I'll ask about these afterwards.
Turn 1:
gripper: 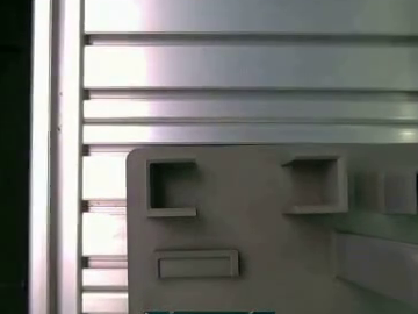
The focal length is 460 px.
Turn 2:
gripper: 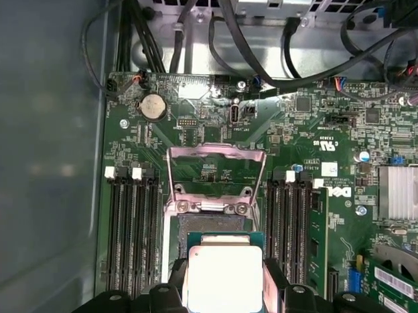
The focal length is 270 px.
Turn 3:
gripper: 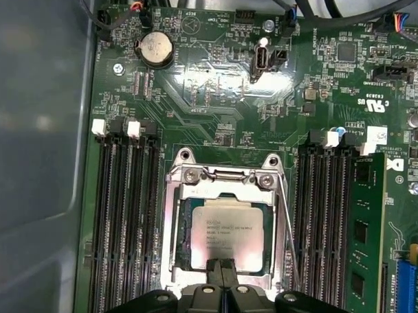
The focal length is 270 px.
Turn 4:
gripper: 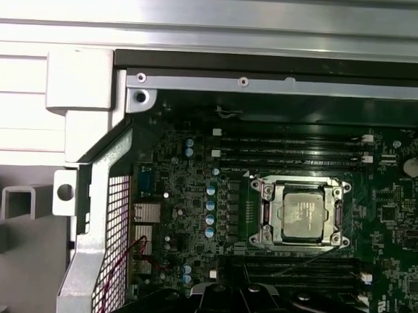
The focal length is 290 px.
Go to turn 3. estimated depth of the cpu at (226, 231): 0.16 meters
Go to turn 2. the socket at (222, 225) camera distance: 0.21 meters
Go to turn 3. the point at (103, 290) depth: 0.17 meters
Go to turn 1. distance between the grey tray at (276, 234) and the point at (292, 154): 0.06 meters
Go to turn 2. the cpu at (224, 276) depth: 0.15 meters
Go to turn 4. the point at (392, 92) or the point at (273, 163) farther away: the point at (273, 163)
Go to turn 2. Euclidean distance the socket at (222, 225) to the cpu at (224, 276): 0.06 meters
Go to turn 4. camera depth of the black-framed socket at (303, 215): 0.28 meters
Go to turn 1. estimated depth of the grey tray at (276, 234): 0.32 meters
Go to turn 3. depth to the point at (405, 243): 0.17 meters
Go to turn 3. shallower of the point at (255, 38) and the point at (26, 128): the point at (26, 128)
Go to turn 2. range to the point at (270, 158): 0.22 meters
